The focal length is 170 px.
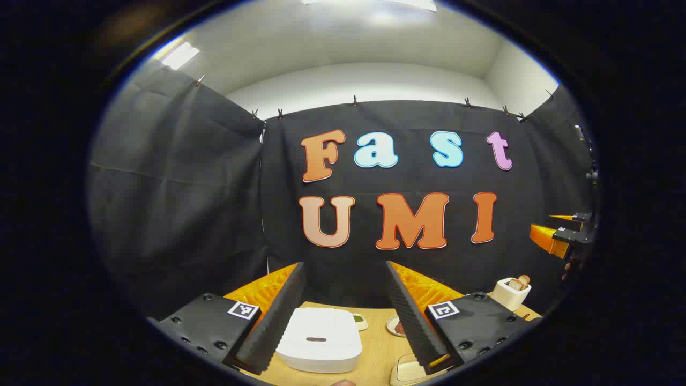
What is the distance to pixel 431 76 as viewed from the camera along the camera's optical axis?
1071mm

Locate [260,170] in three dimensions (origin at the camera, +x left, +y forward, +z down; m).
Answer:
(0.593, 1.105, -0.198)

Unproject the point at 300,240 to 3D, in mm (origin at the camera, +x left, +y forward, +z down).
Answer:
(266, 982, 315)

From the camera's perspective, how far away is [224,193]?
0.737 m

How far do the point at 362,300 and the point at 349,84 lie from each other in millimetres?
1896

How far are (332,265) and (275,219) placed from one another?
497 mm

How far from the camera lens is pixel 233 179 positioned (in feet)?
2.700

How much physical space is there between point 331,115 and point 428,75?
43.21 inches

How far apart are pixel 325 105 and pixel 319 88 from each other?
43.8 cm

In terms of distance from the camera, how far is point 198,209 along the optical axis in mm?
547

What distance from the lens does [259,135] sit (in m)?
1.126

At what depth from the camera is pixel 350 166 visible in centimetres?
94.2

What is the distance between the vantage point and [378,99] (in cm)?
102.4

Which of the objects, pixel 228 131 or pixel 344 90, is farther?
pixel 344 90

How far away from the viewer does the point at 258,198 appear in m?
1.037

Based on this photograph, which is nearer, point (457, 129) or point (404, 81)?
point (457, 129)

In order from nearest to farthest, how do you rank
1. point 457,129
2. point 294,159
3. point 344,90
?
point 457,129 < point 294,159 < point 344,90
